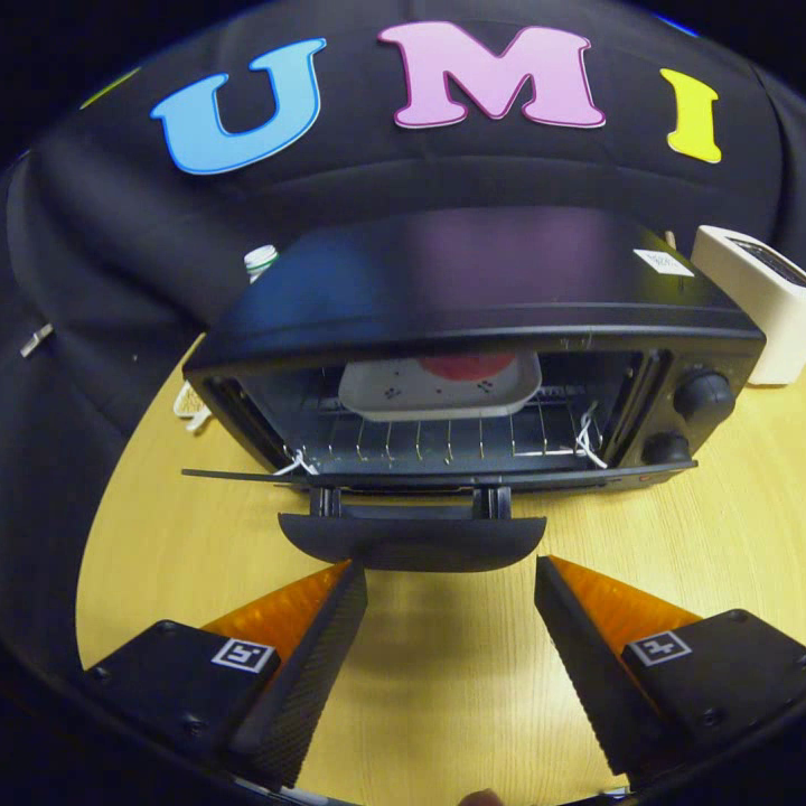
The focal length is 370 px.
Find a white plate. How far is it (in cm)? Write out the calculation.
Location: (391, 390)
Endpoints: (339, 393), (541, 383)
Span in pixels = √((541 − 339)² + (393 − 383)²) = 202 px
True span ≈ 15.1 cm
Distance from the camera = focal length × true span / span in pixels = 370 × 15.1 / 202 = 27.7 cm
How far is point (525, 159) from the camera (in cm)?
49.0
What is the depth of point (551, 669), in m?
0.19
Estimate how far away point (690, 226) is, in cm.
58.9
